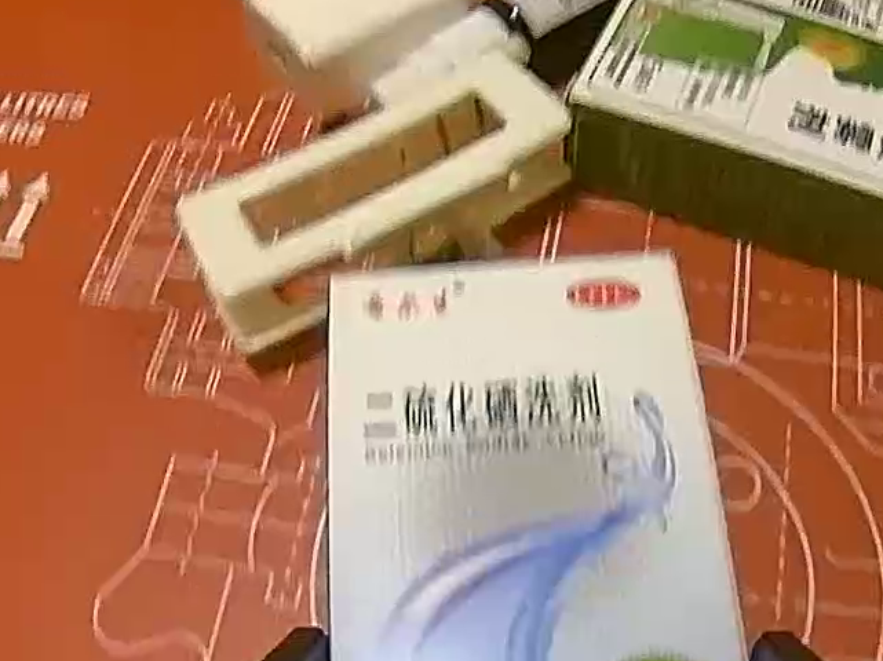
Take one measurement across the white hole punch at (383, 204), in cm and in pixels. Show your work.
Actual size ≈ 8.5 cm
Endpoints: (209, 286), (568, 117)
Size in pixels = √((568 − 209)² + (286 − 117)²) = 397 px
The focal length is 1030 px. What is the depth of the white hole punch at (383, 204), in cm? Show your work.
Distance = focal length × actual size ÷ size in pixels = 1030 × 8.5 ÷ 397 = 22.1 cm
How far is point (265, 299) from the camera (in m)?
0.20
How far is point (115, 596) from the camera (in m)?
0.20
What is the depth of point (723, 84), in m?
0.22
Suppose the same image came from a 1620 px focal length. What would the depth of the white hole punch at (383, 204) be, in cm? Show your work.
Distance = focal length × actual size ÷ size in pixels = 1620 × 8.5 ÷ 397 = 34.7 cm
